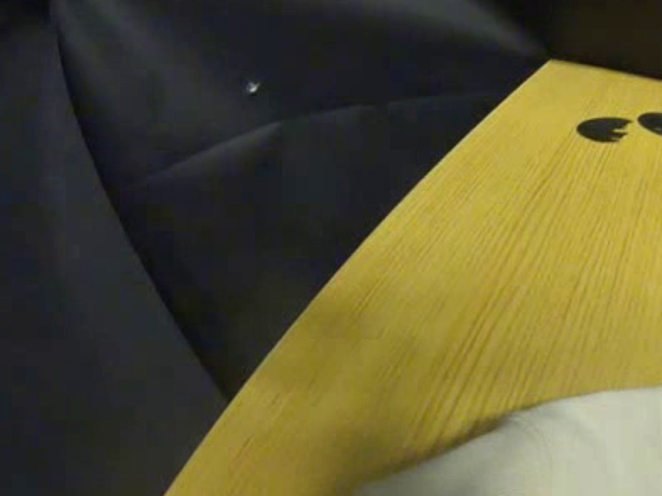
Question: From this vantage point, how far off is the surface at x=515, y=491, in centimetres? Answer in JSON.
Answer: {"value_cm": 14.1}

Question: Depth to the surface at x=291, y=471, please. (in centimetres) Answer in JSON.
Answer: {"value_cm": 18.4}

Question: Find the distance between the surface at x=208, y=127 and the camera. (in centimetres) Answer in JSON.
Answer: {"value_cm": 53.1}

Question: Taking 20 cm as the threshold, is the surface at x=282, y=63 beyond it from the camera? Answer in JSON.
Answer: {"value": true}

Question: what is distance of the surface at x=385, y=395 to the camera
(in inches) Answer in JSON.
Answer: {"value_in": 8.2}

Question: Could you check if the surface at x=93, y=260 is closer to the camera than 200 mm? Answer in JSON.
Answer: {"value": false}

